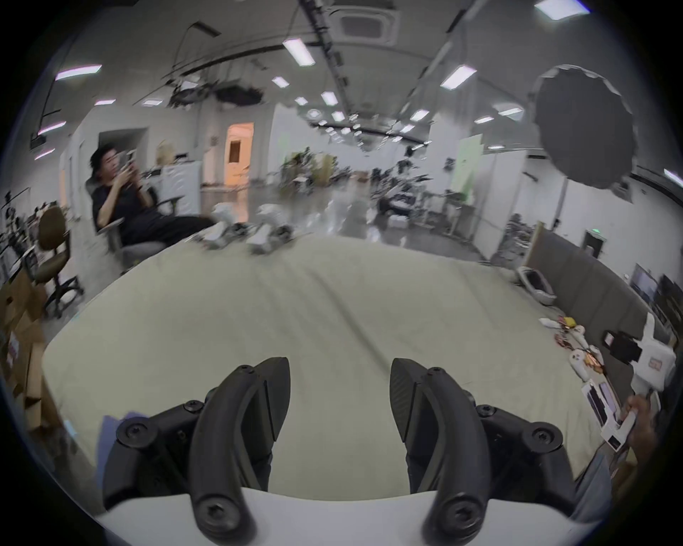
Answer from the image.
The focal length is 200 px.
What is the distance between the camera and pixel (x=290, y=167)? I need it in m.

about 5.738 m

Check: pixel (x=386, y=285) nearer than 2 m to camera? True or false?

true

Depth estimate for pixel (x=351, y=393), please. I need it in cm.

about 31.8 cm

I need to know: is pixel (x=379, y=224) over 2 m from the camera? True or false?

true

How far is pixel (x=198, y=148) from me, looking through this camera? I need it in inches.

about 194.9 in

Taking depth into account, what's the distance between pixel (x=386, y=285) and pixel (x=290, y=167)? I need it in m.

about 6.373 m

